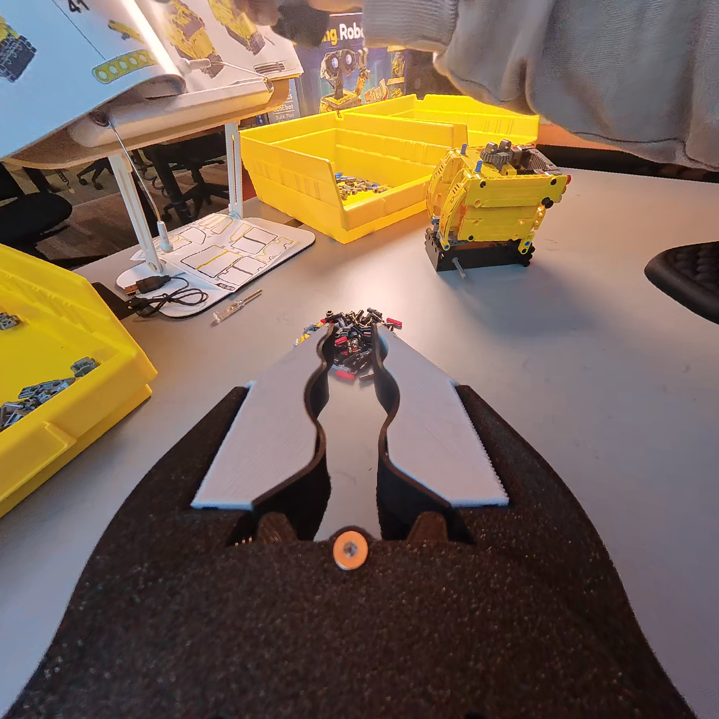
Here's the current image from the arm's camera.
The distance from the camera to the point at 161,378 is 264 mm.
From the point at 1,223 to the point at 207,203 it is 1320 mm.
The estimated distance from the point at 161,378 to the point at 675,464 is 377 mm.
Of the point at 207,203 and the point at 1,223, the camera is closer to the point at 1,223.
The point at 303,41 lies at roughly 235 mm from the camera.
